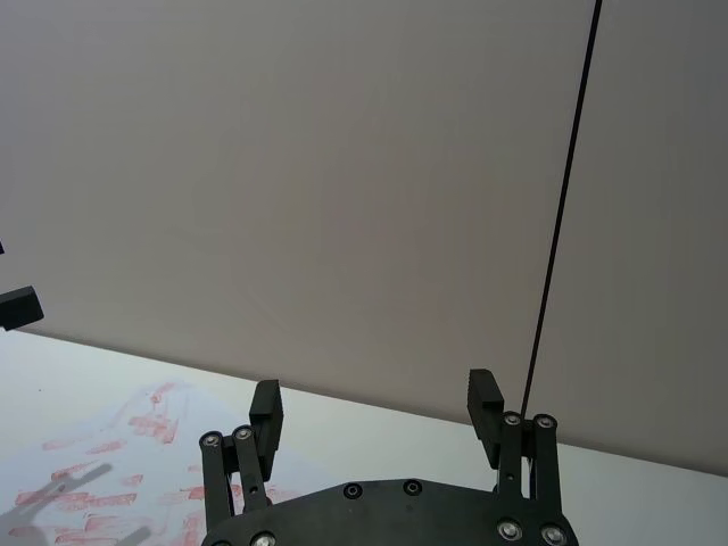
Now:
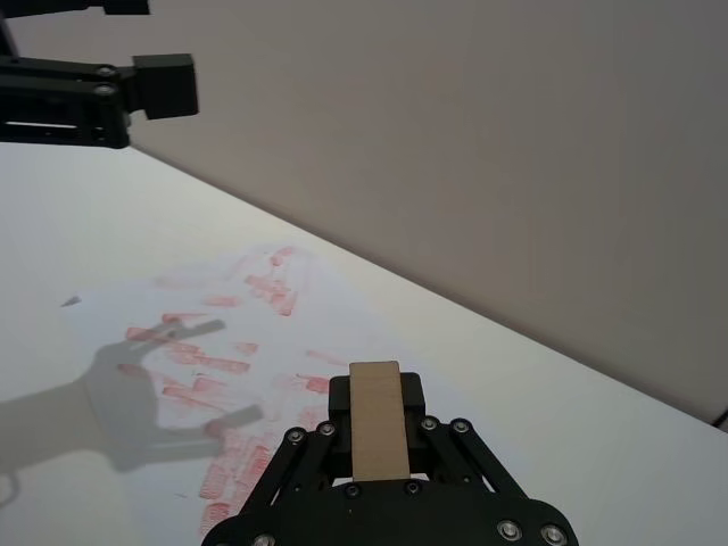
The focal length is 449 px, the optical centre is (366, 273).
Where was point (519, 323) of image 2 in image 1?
[369, 397]
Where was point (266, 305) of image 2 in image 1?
[150, 439]
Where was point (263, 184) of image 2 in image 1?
[139, 335]
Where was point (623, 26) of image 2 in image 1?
[359, 180]
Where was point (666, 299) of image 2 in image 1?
[455, 350]
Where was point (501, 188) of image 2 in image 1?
[321, 297]
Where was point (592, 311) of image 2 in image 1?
[413, 372]
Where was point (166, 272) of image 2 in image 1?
[53, 435]
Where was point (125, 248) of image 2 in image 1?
[10, 424]
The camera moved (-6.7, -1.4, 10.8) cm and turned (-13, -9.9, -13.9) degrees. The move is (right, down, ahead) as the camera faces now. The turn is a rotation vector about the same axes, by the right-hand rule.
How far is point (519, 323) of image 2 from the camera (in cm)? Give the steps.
Same point in image 1: (369, 397)
Lens distortion: small
Corrected for the turn = (369, 397) rotated by (13, 9.9, 13.9) degrees = (428, 300)
Disparity in x = 428 - 519 = -91 px
Pixels from centre = 428 - 366 = 62 px
Depth = (focal length · move right - pixels from centre · move ahead) / disparity = (449 · (-6.7) - 62 · 10.8) / (-91) = (-3008.3 - 669.6) / (-91) = -3677.9 / (-91) = 40.4 cm
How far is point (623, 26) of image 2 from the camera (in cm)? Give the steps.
Same point in image 1: (359, 180)
Lens distortion: small
Corrected for the turn = (359, 180) rotated by (13, 9.9, 13.9) degrees = (477, 76)
Disparity in x = 477 - 623 = -146 px
Pixels from centre = 477 - 366 = 111 px
Depth = (focal length · move right - pixels from centre · move ahead) / disparity = (449 · (-6.7) - 111 · 10.8) / (-146) = (-3008.3 - 1198.8) / (-146) = -4207.1 / (-146) = 28.8 cm
